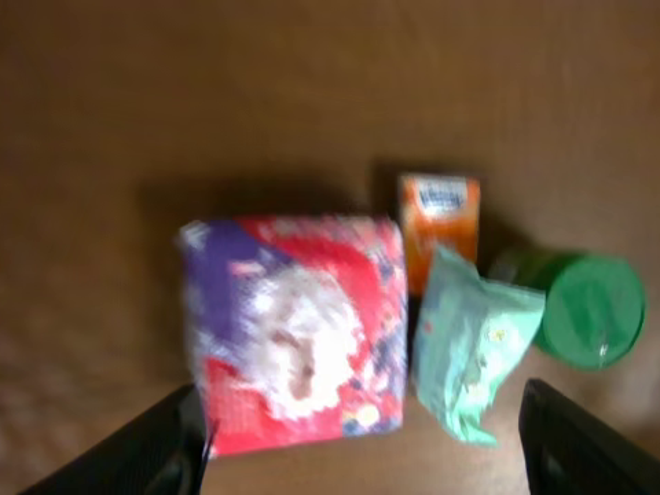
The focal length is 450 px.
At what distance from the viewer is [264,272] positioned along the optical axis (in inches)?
9.66

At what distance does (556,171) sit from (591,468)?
0.972 ft

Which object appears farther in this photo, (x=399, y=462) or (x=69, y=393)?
(x=399, y=462)

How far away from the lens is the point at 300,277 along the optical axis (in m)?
0.245

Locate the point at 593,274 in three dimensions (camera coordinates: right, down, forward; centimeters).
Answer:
(14.6, 1.5, 23.5)

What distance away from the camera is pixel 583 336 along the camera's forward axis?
238mm

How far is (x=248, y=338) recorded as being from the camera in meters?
0.246

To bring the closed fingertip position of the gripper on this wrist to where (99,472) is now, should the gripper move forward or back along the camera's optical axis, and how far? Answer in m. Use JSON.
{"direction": "back", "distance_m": 0.029}

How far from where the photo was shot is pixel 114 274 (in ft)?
0.971

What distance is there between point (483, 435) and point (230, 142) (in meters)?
0.247

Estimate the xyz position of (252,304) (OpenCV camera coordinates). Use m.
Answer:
(-0.041, 0.031, 0.246)

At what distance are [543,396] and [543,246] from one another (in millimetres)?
268

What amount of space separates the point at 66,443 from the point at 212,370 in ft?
0.443

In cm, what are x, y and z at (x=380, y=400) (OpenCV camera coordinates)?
(3.0, 9.0, 26.0)

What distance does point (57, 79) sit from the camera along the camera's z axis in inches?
11.12

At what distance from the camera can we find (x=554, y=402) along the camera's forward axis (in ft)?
0.261

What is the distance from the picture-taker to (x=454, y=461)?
32.9cm

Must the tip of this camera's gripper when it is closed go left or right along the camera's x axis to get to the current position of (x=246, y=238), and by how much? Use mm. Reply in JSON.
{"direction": "left", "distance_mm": 52}

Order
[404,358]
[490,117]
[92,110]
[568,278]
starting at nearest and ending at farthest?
[568,278], [404,358], [92,110], [490,117]

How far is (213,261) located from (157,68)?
0.134 meters

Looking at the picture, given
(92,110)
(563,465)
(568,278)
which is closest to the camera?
(563,465)

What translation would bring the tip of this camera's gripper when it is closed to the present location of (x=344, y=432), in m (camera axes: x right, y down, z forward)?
(0.002, 0.075, 0.167)

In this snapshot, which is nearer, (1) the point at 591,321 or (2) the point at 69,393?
(1) the point at 591,321

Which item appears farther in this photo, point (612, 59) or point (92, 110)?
point (612, 59)

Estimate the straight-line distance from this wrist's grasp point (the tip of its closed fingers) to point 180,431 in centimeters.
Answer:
3.6

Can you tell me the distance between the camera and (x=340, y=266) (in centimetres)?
24.8

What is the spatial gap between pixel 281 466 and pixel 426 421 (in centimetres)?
10.9
